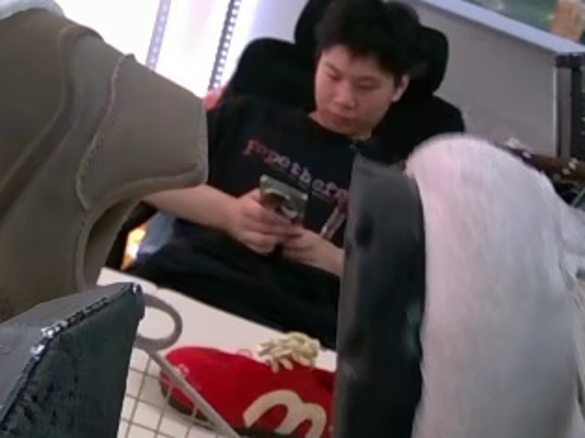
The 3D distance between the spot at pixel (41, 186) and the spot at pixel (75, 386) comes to 14.7cm.
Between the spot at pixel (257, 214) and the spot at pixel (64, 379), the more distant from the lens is the spot at pixel (257, 214).
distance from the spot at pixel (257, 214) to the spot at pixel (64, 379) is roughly 103.4cm
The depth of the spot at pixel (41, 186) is 21.6cm.
